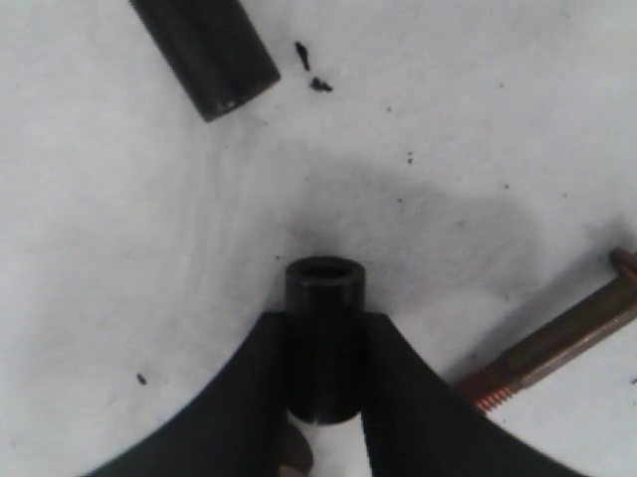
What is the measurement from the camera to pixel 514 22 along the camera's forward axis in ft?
0.31

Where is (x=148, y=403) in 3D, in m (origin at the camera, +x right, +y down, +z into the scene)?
(-0.038, 0.042, 0.112)

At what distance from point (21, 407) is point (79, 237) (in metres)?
0.04

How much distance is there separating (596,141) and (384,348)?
0.203ft

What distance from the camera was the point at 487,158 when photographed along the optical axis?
4.04 inches

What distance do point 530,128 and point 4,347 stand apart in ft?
0.39

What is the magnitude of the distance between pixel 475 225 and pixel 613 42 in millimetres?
45

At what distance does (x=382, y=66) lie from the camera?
0.310 ft

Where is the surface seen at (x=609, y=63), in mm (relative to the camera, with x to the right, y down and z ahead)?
(58, -31, 99)

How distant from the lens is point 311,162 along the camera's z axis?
9.9 centimetres

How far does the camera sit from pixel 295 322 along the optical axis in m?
0.10

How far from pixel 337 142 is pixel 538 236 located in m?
0.05

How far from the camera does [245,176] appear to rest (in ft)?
0.32

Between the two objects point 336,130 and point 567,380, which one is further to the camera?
point 567,380

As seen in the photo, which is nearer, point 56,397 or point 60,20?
point 60,20

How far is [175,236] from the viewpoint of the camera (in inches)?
3.96

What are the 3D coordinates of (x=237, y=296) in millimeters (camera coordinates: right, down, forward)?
(-18, 17, 106)

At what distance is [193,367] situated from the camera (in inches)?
4.33

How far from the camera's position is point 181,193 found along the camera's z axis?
9.8 cm
